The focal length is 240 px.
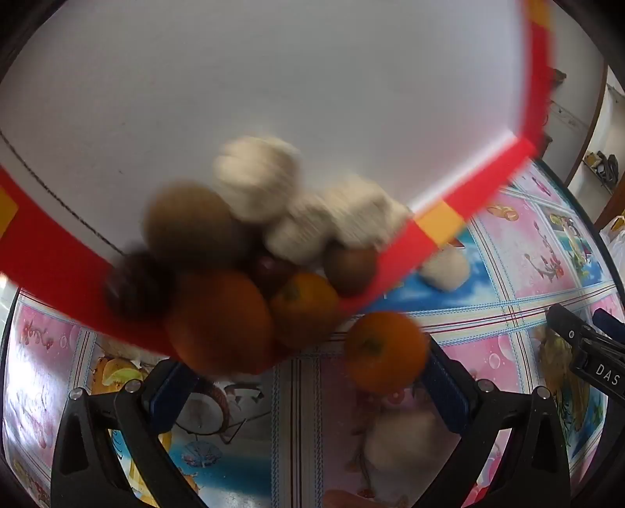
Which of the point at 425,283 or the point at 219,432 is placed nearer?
the point at 219,432

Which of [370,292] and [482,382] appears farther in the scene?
[370,292]

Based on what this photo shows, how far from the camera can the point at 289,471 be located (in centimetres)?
7.6

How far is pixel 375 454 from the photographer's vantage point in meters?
0.08

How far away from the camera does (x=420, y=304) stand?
0.13m

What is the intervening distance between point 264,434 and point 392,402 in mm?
60

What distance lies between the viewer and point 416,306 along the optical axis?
12.6 cm

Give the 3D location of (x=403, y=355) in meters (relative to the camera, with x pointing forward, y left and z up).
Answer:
(0.082, -0.035, -0.034)

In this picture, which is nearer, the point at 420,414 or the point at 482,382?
the point at 482,382

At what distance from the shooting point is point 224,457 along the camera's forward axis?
0.08 m

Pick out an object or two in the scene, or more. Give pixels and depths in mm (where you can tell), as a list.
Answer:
- dark plum [135, 289]
- worktop [547, 242]
- brown kiwi [188, 227]
- red-rimmed white tray [461, 203]: 110 mm
- smaller orange [307, 309]: 84 mm

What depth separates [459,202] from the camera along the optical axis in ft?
0.36

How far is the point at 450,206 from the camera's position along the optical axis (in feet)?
0.37

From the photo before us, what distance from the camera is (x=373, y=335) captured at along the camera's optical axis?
87mm

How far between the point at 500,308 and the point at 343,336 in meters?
0.11

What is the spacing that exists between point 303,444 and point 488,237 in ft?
0.65

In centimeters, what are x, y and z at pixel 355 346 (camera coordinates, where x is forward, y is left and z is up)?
(8.9, -1.8, -3.2)

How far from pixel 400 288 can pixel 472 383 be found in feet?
0.25
